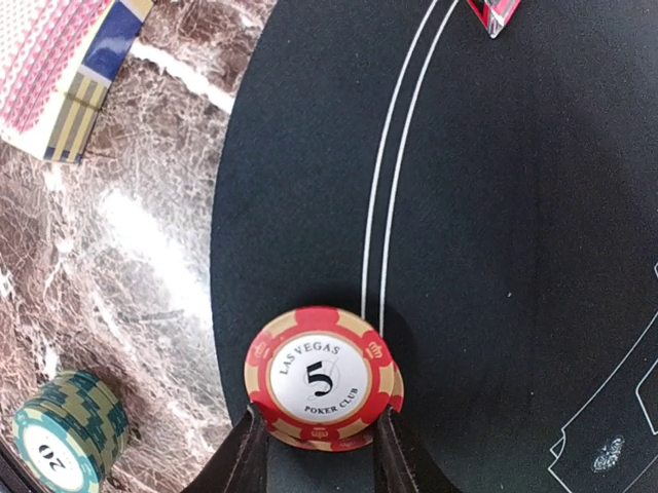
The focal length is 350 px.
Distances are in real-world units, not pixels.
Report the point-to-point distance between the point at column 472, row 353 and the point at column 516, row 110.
3.0 inches

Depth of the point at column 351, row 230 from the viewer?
3.8 inches

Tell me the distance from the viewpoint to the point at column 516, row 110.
3.6 inches

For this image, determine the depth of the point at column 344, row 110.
3.7 inches

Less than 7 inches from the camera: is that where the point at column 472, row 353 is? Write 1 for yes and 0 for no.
1

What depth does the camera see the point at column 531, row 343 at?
3.9 inches

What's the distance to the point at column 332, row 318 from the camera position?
3.4 inches

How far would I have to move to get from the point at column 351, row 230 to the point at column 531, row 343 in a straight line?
2.8 inches

